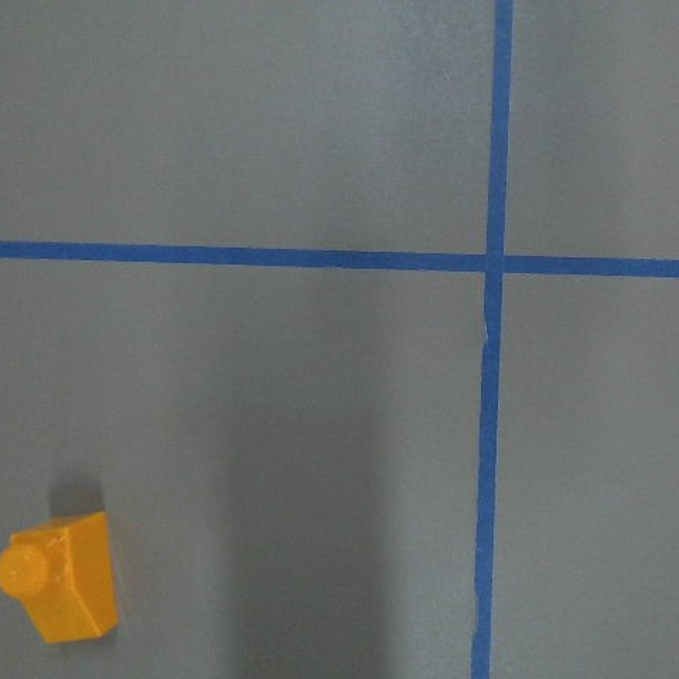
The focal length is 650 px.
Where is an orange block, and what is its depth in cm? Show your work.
Pixel: (54, 569)
Opposite edges: (48, 522), (62, 642)
Size in the image = √((62 - 48)² + (642 - 522)²) = 121 px
Actual size ≈ 6.3 cm
Depth = focal length · actual size / size in the image = 650 · 6.3 / 121 = 33.8 cm
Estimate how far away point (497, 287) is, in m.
0.366
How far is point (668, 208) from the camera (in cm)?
36.5
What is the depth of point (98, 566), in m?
0.356
